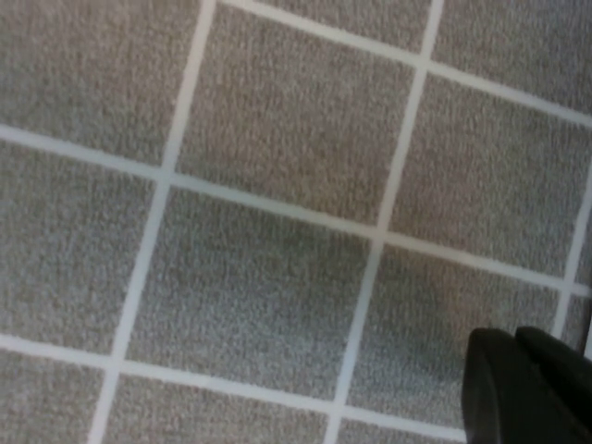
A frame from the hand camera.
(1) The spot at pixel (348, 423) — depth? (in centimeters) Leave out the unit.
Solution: 13.4
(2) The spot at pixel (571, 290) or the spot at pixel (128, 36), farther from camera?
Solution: spot at pixel (571, 290)
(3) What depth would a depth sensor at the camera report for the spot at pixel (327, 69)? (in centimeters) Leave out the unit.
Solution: 13.4
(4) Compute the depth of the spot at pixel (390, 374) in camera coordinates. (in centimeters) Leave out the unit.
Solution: 13.6
